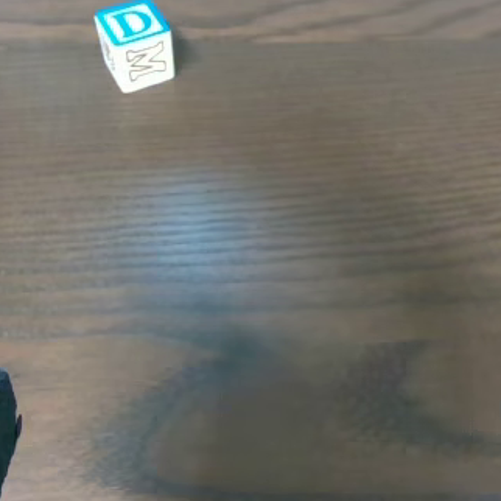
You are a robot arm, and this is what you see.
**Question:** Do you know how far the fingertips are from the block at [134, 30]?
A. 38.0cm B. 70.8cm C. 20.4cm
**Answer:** C.

